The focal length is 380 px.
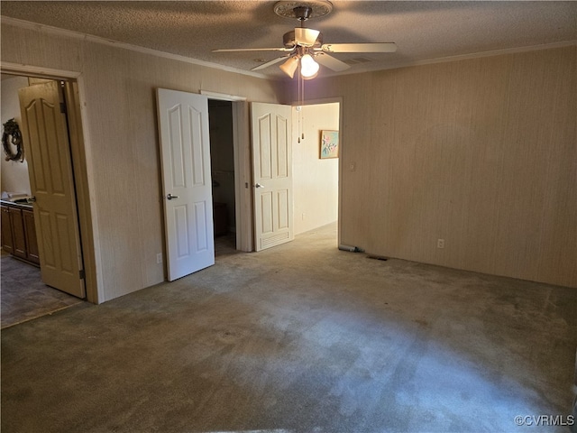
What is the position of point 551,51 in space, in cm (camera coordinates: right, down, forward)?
(260, -163, 372)

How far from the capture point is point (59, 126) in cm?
346

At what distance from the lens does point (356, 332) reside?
2992 mm

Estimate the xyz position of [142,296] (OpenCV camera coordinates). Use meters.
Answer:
(-1.46, 0.80, 3.78)

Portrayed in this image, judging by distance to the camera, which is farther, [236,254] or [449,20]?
[236,254]

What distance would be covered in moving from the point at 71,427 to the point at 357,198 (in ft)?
13.4

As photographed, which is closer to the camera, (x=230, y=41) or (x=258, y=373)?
(x=258, y=373)

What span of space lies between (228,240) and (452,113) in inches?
146

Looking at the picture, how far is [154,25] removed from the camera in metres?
3.06

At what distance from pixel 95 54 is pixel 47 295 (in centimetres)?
242

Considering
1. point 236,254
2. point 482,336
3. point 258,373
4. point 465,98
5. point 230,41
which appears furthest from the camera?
point 236,254

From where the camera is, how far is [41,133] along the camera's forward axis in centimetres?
366

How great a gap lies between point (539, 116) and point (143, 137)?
13.3 ft

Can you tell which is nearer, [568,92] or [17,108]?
[568,92]

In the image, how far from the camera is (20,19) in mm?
2850

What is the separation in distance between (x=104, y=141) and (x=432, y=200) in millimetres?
3714

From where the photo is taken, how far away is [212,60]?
435 cm

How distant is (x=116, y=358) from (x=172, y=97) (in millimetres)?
2605

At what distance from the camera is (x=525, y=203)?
4043 millimetres

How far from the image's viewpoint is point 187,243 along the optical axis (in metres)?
4.36

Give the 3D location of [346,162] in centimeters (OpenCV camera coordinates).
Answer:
(81, -75, 525)

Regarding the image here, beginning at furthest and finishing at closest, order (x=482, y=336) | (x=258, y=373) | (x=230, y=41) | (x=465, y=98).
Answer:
(x=465, y=98)
(x=230, y=41)
(x=482, y=336)
(x=258, y=373)

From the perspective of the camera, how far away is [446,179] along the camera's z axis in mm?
4504
